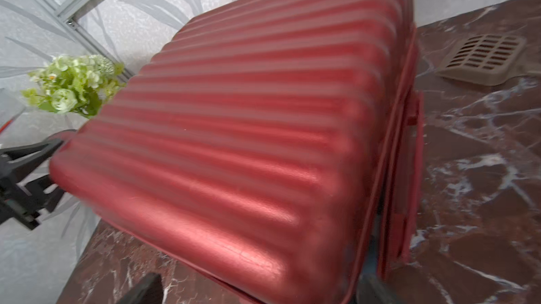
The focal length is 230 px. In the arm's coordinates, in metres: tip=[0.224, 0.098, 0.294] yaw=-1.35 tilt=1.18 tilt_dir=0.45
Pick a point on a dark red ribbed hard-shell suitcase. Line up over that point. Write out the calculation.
Dark red ribbed hard-shell suitcase: at (239, 157)
Spot straight below the gripper: (285, 293)
Gap right in the picture ≈ -0.021 m
Gap up in the picture ≈ 0.072 m
Picture right, in the arm's axes = (cos(yaw), sin(yaw)) = (cos(-1.35), sin(-1.35)) = (0.219, -0.976)
Picture up, in the arm's axes = (-sin(yaw), cos(yaw)) = (0.976, 0.219)
Move = gap right · picture right + gap up · picture up = -0.021 · (0.219, -0.976) + 0.072 · (0.976, 0.219) = (0.066, 0.036) m
Goal = tip + move = (0.224, 0.098) + (0.066, 0.036) = (0.290, 0.134) m
Length of the move = √(0.066² + 0.036²) = 0.075 m
Already lined up (within 0.02 m)? 0.075 ≥ 0.02, so no
